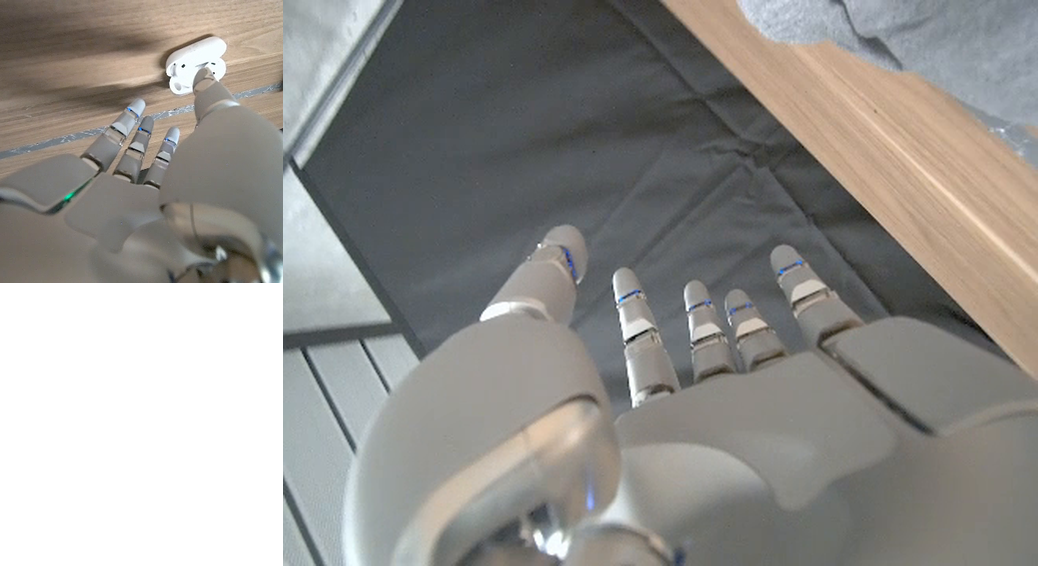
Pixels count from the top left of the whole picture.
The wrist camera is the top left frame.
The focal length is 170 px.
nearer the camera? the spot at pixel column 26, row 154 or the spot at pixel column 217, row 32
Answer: The spot at pixel column 217, row 32.
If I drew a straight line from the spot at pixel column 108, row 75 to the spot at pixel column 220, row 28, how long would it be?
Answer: Approx. 11.4 cm.
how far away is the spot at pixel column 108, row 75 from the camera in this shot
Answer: Approx. 17.9 cm.
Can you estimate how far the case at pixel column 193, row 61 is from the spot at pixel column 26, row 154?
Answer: Approx. 25.3 cm.
